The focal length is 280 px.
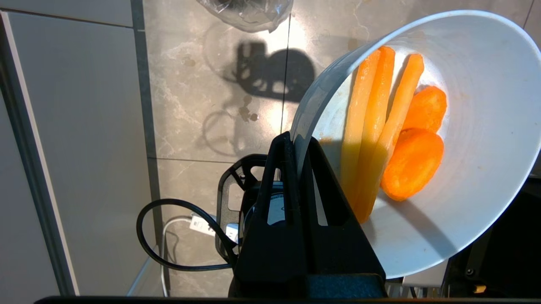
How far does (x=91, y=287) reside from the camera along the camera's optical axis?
0.520 m

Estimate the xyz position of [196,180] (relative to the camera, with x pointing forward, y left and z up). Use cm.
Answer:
(86.6, 23.4, -7.6)

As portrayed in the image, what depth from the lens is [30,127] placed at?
0.357 metres

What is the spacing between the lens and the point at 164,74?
0.738m

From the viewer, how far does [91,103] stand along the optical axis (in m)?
0.484

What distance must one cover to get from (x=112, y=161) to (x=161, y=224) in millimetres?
415

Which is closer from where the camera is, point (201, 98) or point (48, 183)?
point (48, 183)

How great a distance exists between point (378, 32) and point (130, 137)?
666mm

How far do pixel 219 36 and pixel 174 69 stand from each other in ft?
0.493

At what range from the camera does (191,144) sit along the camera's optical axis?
0.817m

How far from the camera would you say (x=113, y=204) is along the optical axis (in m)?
0.580

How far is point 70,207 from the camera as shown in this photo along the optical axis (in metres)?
0.447

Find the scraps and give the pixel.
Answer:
[392,139]

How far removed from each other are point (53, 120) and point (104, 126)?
12.9 cm

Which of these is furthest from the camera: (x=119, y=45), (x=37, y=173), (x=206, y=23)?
(x=206, y=23)

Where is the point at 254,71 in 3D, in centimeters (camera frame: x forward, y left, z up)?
(73.4, 4.5, 22.9)

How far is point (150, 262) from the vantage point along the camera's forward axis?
2.632 ft

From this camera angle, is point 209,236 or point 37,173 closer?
point 37,173

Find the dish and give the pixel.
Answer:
(477, 177)
